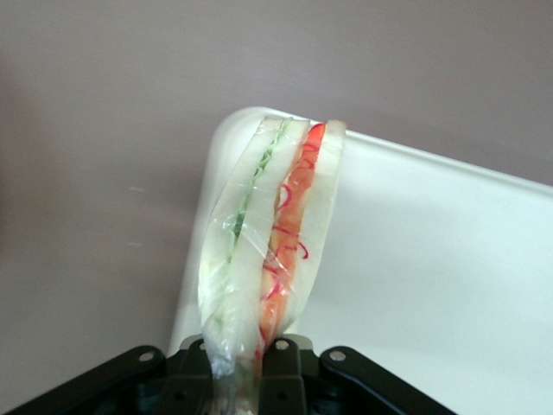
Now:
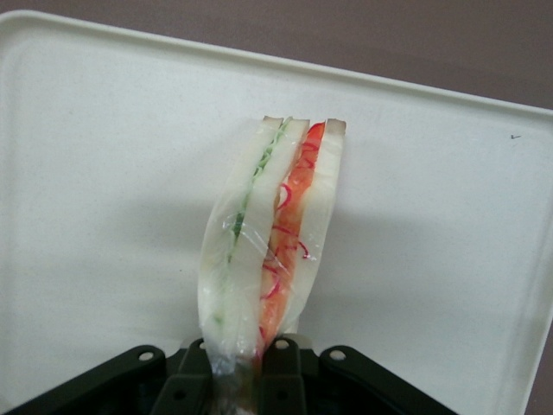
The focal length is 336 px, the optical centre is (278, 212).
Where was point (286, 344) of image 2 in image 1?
on the gripper
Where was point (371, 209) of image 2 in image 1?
[489, 272]
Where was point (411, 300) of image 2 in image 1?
[507, 344]
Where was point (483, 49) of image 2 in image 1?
out of view
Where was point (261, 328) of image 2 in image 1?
moved
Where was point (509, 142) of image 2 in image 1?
out of view
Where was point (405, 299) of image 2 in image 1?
[502, 342]
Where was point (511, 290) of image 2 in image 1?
out of view
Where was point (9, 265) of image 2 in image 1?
hidden
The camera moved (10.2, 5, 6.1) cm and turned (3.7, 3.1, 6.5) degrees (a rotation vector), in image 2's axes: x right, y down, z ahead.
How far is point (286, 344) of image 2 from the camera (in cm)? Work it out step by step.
Same point in image 1: it moves with the camera, so can't triangulate
Depth ≈ 11.8 cm
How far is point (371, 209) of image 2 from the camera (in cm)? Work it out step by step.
Same point in image 1: (489, 272)
Lens distortion: small
Corrected for the turn = (489, 272) rotated by (-3.7, -3.1, -6.5) degrees = (473, 269)
Shift in x = 473 − 371 = 102 px
Pixels from centre = 473 − 278 = 195 px
Depth = (focal length × move right − pixels from centre × move ahead) ÷ shift = (336 × 10.2 − 195 × 6.1) ÷ 102 = (3427.2 − 1189.5) ÷ 102 = 2237.7 ÷ 102 = 21.9 cm
